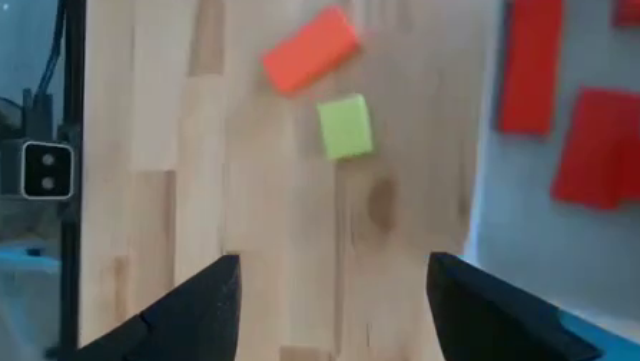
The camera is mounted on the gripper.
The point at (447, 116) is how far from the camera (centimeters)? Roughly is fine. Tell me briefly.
The point at (447, 116) sits 28 cm from the camera.
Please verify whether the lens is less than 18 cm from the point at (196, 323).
yes
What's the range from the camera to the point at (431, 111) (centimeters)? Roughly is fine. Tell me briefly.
Along the camera's viewing axis, the point at (431, 111) is 29 cm out.
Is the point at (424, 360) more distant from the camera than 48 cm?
no
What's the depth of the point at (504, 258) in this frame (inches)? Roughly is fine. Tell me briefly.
The z-distance from the camera to the point at (504, 258) is 11 in.
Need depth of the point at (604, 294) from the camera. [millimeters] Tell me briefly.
Looking through the camera, the point at (604, 294) is about 255 mm away.
